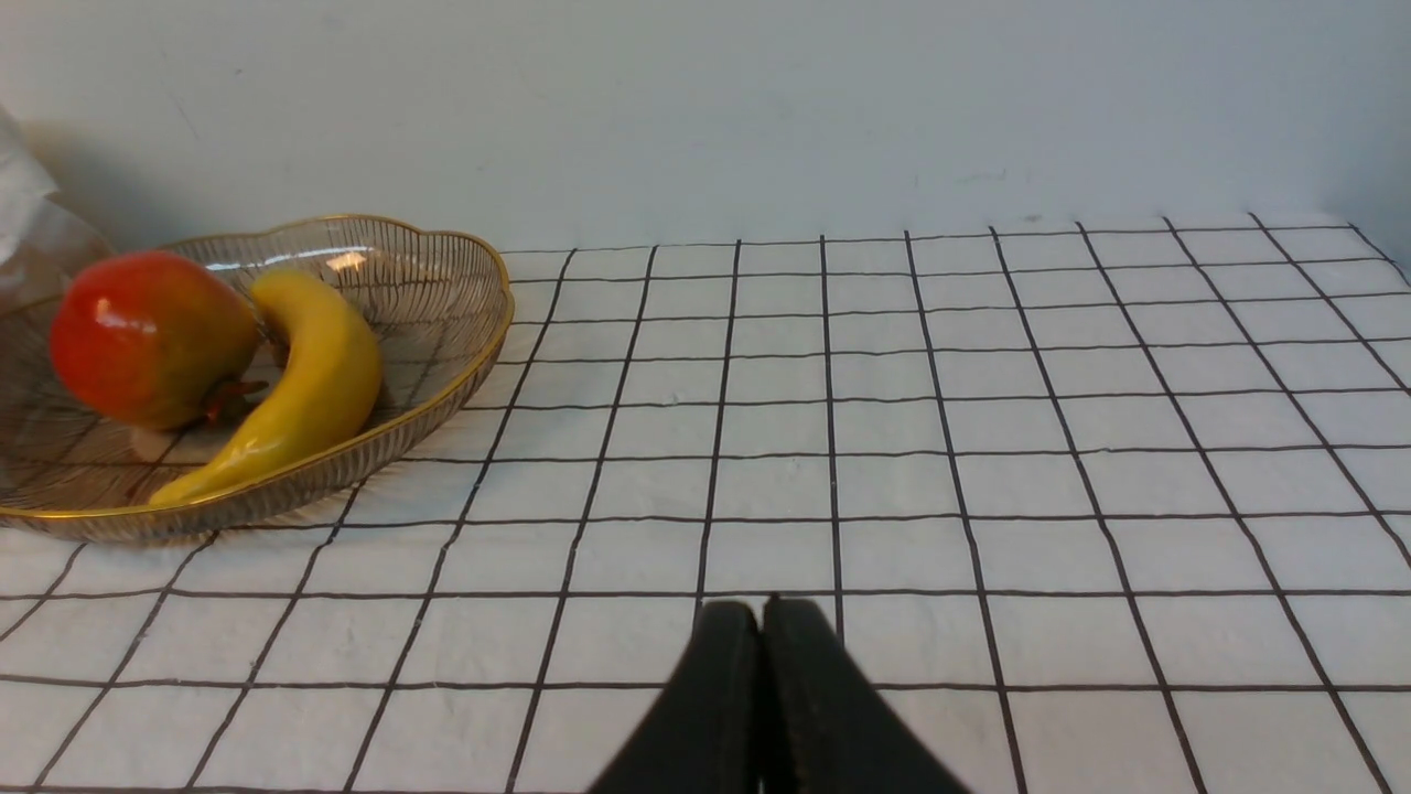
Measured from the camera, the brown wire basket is 51 cm away.
